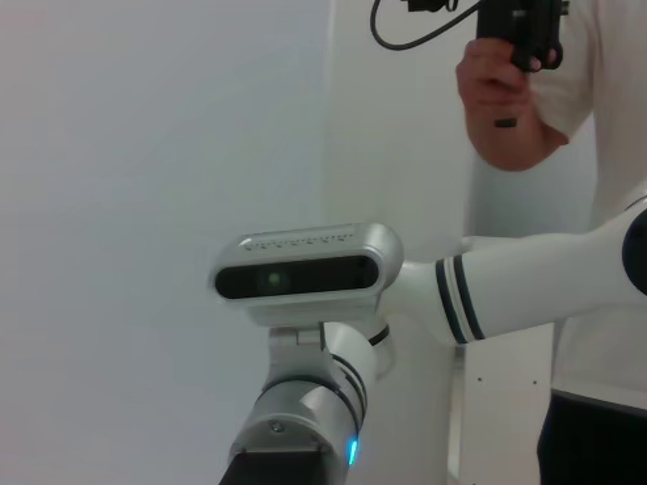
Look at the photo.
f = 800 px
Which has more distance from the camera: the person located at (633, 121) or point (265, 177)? The person located at (633, 121).
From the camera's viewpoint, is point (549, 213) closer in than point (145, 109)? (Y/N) N.
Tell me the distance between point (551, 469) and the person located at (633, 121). Approximately 0.465 metres.
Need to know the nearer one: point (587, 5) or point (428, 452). Point (587, 5).
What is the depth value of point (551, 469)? Approximately 1.081 metres.
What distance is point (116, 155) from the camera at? Approximately 0.796 metres.
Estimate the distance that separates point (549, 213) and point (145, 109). Approximately 1.643 metres.
